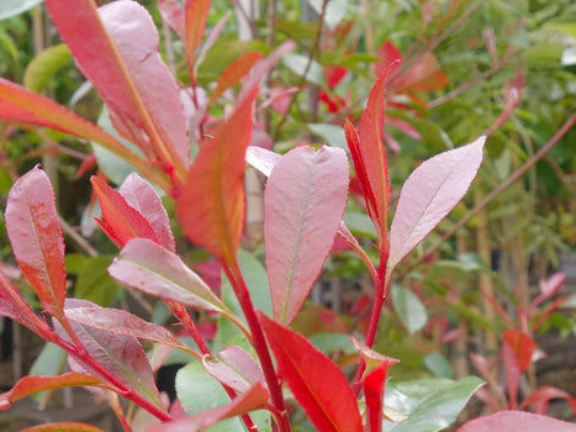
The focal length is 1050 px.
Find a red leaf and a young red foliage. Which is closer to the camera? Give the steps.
Red leaf: pixel (301, 222), depth ≈ 41.1 cm
Young red foliage: pixel (218, 186), depth ≈ 34.3 cm
Compare the depths: 34.3 < 41.1
Closer to the camera: young red foliage
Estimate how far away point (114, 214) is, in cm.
41.7
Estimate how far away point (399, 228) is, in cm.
44.3
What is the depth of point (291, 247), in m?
0.409
